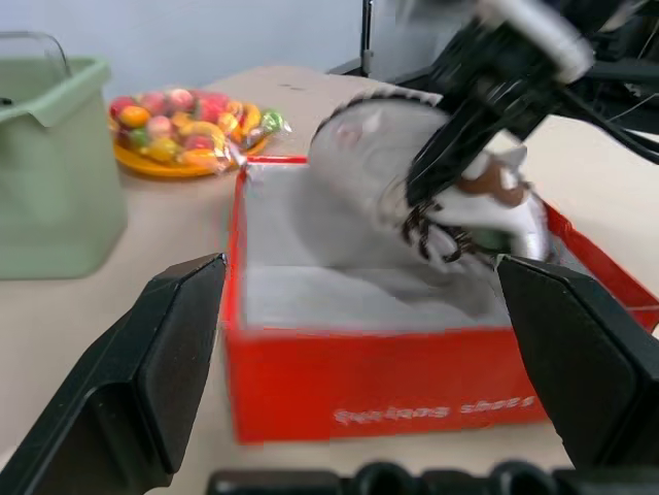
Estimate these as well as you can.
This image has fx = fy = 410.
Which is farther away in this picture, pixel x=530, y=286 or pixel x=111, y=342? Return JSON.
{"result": "pixel x=530, y=286"}

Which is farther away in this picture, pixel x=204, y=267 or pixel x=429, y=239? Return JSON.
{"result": "pixel x=429, y=239"}

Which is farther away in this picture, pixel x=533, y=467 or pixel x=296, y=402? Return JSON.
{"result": "pixel x=296, y=402"}

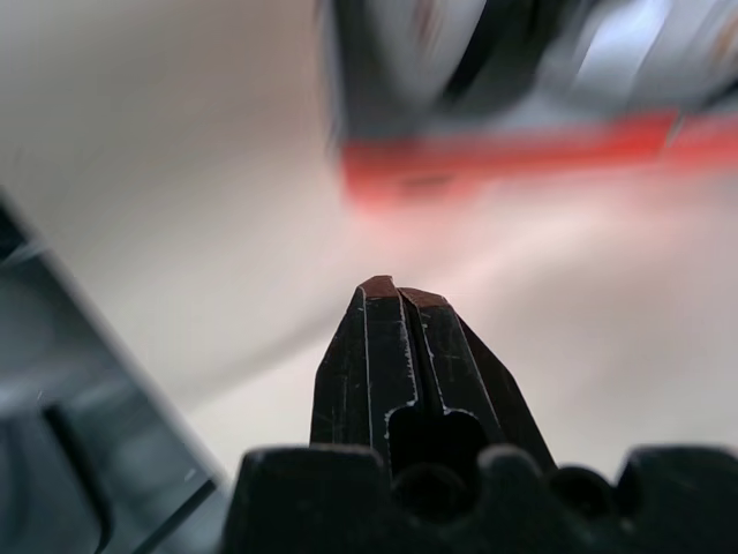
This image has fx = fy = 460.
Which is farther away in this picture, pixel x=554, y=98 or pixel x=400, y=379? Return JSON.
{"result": "pixel x=554, y=98"}

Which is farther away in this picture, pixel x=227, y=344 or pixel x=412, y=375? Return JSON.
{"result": "pixel x=227, y=344"}

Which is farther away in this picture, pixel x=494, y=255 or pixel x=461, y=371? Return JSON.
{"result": "pixel x=494, y=255"}

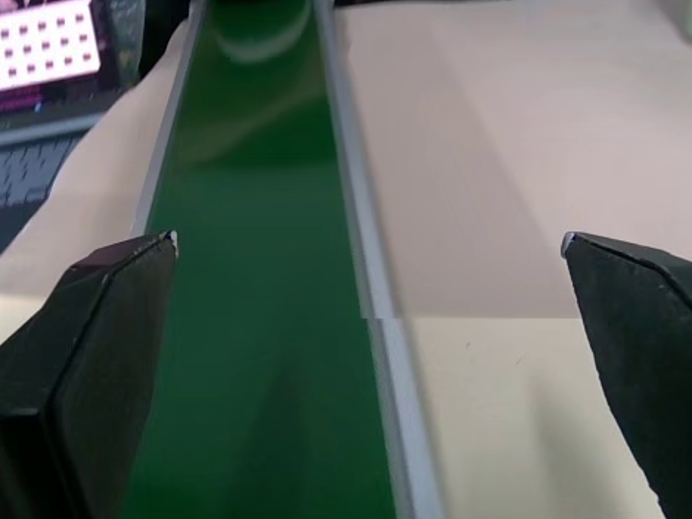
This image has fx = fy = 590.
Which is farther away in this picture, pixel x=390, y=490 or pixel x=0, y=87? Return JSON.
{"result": "pixel x=0, y=87"}

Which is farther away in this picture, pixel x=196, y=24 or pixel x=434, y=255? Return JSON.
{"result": "pixel x=196, y=24"}

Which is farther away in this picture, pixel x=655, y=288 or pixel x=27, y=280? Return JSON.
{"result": "pixel x=27, y=280"}

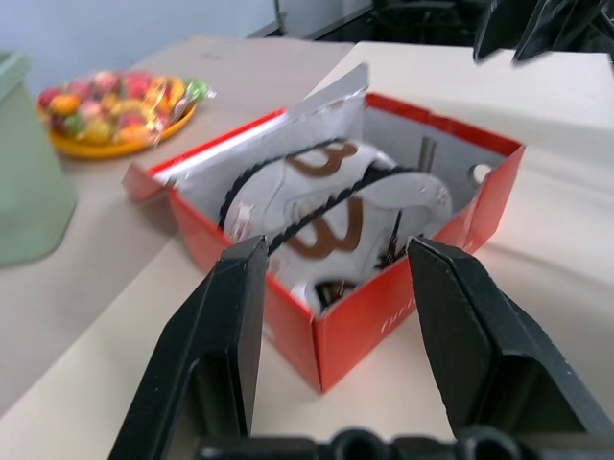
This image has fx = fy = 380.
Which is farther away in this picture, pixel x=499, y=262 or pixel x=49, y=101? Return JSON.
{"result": "pixel x=49, y=101"}

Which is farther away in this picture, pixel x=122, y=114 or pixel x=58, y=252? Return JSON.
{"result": "pixel x=122, y=114"}

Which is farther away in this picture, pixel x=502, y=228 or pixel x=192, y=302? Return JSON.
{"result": "pixel x=502, y=228"}

